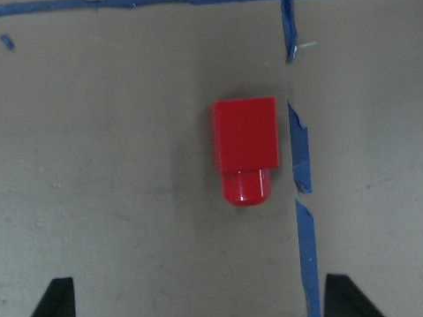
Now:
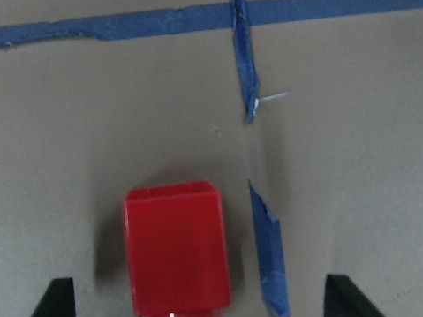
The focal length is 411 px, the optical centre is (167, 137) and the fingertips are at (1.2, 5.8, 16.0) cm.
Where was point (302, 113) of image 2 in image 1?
[325, 56]
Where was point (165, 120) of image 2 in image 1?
[234, 58]
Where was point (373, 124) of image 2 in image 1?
[373, 65]
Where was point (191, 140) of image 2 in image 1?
[251, 72]
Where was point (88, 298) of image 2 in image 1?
[186, 164]
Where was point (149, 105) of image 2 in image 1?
[224, 48]
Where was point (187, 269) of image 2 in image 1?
[252, 144]
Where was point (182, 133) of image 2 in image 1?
[245, 67]
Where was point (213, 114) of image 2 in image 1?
[266, 55]
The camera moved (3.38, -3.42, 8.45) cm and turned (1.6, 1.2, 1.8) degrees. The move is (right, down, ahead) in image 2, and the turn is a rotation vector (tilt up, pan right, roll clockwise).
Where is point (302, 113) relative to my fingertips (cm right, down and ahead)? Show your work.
In image 1: (325, 56)
Lens distortion: small
With the camera's turn undone = (325, 56) rotated by (-1.6, -1.2, -1.8) degrees = (312, 64)
Shift in y = 64 - 113 = -49 px
Pixels from centre = 64 - 137 = -73 px
Depth = (focal length * move down - pixels from centre * move ahead) / shift = (411 * (-3.42) - (-73) * 8.45) / (-49) = (-1405.62 - (-616.85)) / (-49) = -788.77 / (-49) = 16.1 cm
Right of the camera = (x - centre x) * depth / focal length = (302 - 167) * 16.1 / 411 = 5.3 cm
Down from the camera = (y - centre y) * depth / focal length = (113 - 137) * 16.1 / 411 = -0.9 cm
From the fingertips = (right, down, depth) - fingertips = (5.3, -0.9, 16.1) - (1.2, 5.8, 16.0) = (4.1, -6.7, 0.1) cm
Would closing now pinch that exact spot? no
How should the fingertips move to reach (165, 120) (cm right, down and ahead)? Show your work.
In image 1: (234, 58)
Lens distortion: small
With the camera's turn undone = (234, 58) rotated by (-1.6, -1.2, -1.8) degrees = (223, 68)
Shift in x = 223 - 165 = 58 px
Pixels from centre = 223 - 167 = 56 px
Depth = (focal length * move right - pixels from centre * move ahead) / shift = (411 * 3.38 - 56 * 8.45) / 58 = (1389.18 - 473.2) / 58 = 915.98 / 58 = 15.8 cm
Right of the camera = (x - centre x) * depth / focal length = (165 - 167) * 15.8 / 411 = -0.1 cm
Down from the camera = (y - centre y) * depth / focal length = (120 - 137) * 15.8 / 411 = -0.7 cm
From the fingertips = (right, down, depth) - fingertips = (-0.1, -0.7, 15.8) - (1.2, 5.8, 16.0) = (-1.3, -6.5, -0.2) cm
Would closing now pinch that exact spot? no
